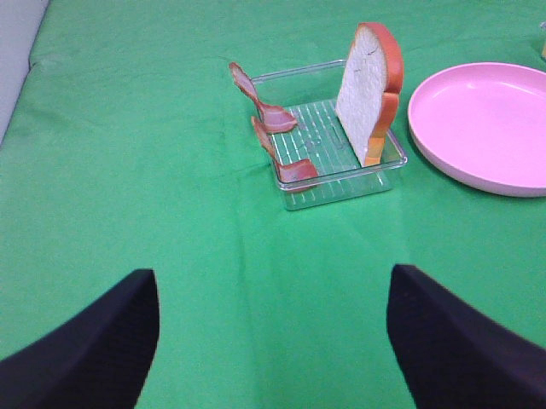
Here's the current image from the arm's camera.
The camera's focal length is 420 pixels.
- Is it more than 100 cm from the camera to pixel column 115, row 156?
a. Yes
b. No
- b
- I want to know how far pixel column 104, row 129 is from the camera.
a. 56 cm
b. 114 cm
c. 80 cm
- a
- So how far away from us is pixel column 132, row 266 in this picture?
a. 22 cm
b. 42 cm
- b
